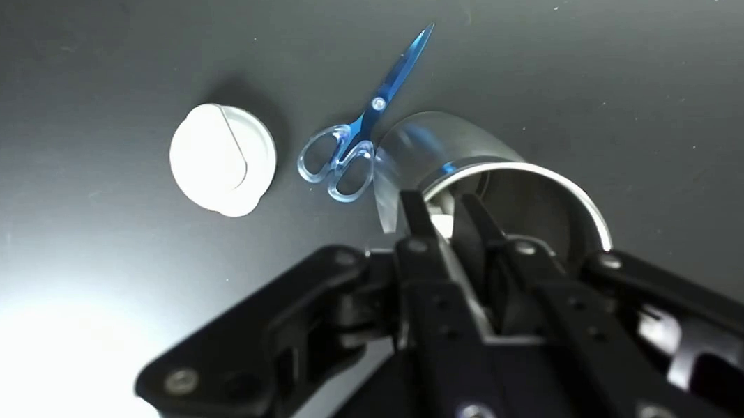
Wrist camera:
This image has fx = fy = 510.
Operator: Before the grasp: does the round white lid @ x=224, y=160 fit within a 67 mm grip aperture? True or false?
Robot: false
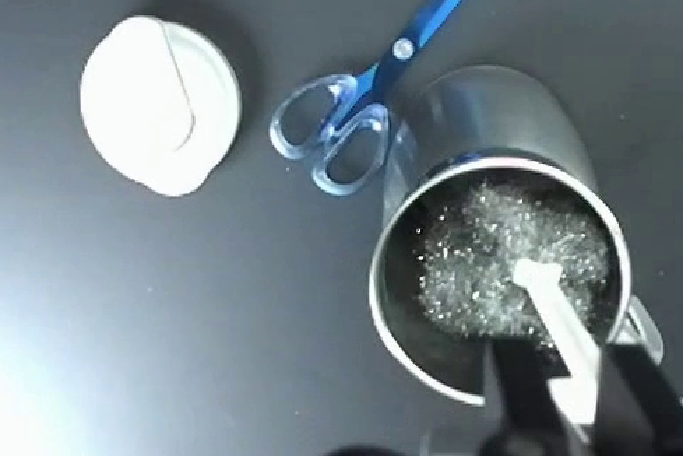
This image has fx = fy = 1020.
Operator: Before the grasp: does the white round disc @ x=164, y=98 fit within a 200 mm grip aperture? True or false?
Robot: true
